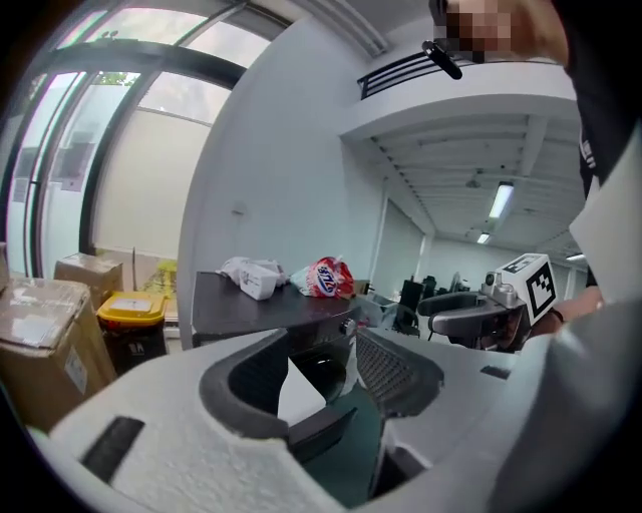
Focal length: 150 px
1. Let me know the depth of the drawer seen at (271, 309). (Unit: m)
roughly 0.440m
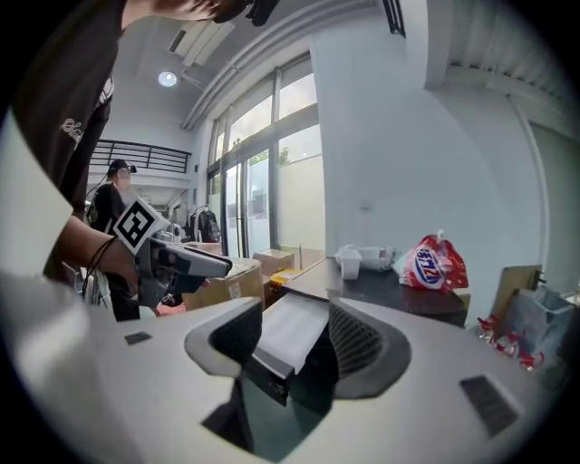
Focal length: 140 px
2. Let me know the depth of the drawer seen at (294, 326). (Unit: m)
roughly 0.317m
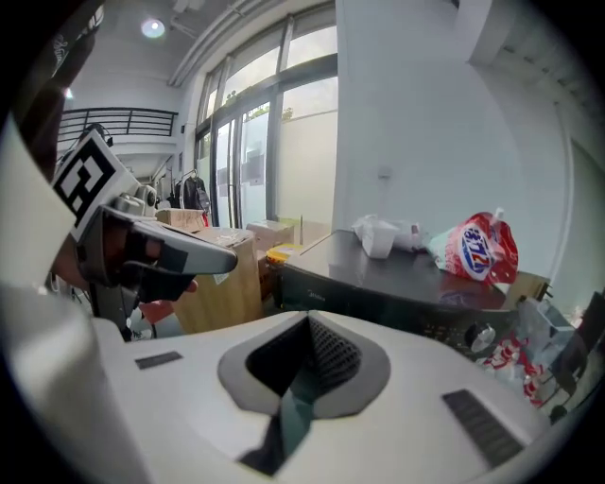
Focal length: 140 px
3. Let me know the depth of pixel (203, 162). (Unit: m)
roughly 2.531m
